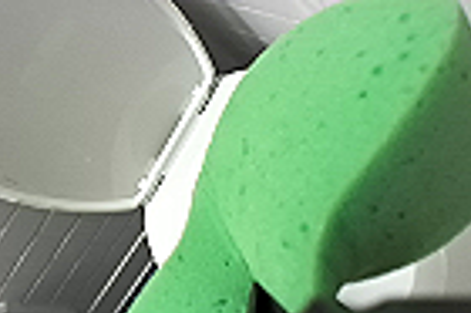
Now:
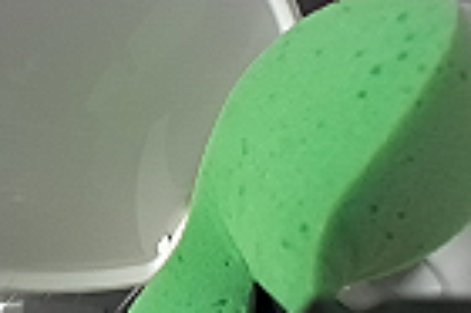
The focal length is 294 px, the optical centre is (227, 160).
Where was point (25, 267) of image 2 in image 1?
[61, 196]
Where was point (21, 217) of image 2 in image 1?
[61, 162]
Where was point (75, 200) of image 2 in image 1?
[91, 153]
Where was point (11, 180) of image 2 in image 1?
[58, 138]
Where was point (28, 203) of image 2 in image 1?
[65, 154]
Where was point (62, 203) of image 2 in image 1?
[83, 155]
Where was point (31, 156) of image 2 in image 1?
[70, 124]
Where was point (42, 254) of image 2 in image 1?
[70, 188]
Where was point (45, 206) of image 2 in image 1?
[74, 156]
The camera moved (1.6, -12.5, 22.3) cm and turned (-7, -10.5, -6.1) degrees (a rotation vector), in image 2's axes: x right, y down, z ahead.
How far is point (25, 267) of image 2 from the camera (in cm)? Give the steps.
In image 1: (61, 196)
Lens distortion: small
With the camera's turn undone = (61, 196) rotated by (7, 10.5, 6.1) degrees = (126, 145)
Parallax in y = 145 - 267 = -122 px
Pixels from centre = 145 - 160 = -15 px
Depth = (focal length * move down - pixels from centre * move ahead) / parallax = (294 * (-12.5) - (-15) * 22.3) / (-122) = (-3675 - (-334.5)) / (-122) = -3340.5 / (-122) = 27.4 cm
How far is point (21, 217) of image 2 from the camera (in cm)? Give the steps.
In image 1: (61, 162)
Lens distortion: small
With the camera's turn undone = (61, 162) rotated by (7, 10.5, 6.1) degrees = (127, 113)
Parallax in x = 127 - 21 = 106 px
Pixels from centre = 127 - 227 = -100 px
Depth = (focal length * move right - pixels from centre * move ahead) / parallax = (294 * 1.6 - (-100) * 22.3) / 106 = (470.4 - (-2230)) / 106 = 2700.4 / 106 = 25.5 cm
